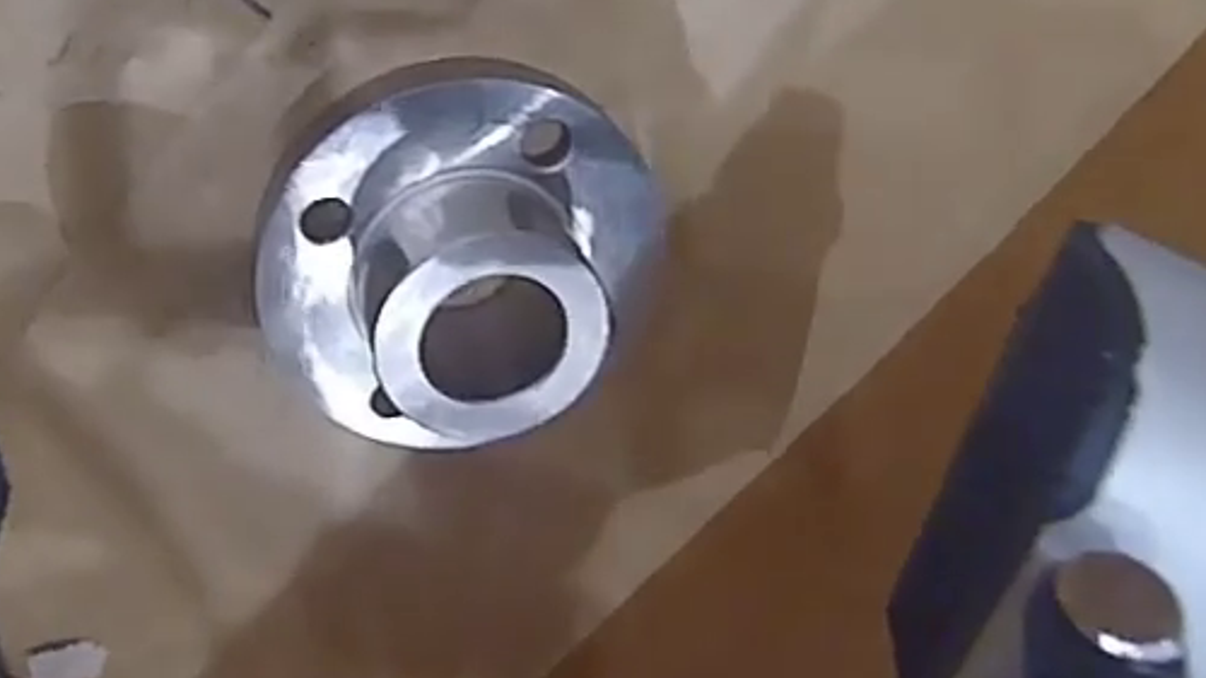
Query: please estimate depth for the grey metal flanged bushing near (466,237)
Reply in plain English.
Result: In camera coordinates, the grey metal flanged bushing near (466,237) has a depth of 13cm.
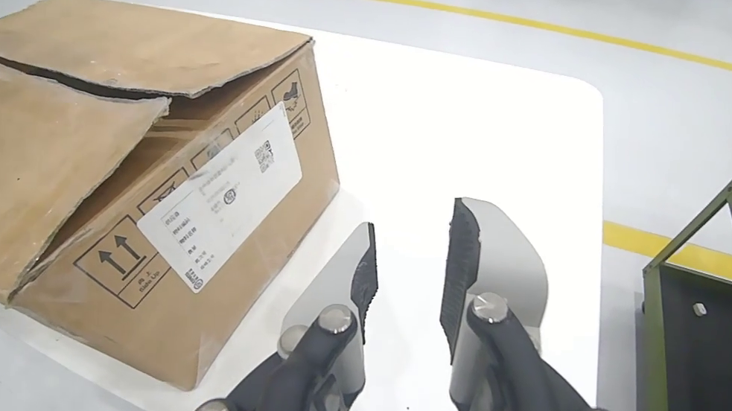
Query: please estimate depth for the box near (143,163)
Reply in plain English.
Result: In camera coordinates, the box near (143,163) has a depth of 19cm.
